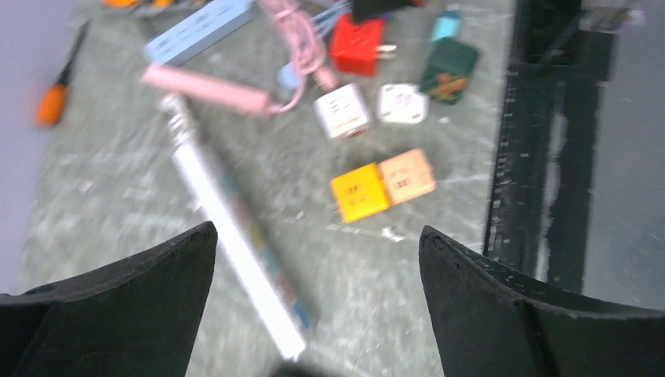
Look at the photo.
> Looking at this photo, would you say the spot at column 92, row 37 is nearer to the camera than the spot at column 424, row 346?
No
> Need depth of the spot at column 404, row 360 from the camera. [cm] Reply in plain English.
It's about 45.6 cm away.
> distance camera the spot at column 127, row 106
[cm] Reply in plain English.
54.8 cm, roughly.
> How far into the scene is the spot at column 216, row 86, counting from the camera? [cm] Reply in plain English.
Maybe 47.6 cm.
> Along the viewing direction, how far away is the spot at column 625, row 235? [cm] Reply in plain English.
Looks like 42.7 cm.
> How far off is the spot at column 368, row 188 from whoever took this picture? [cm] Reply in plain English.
Roughly 41.8 cm from the viewpoint.
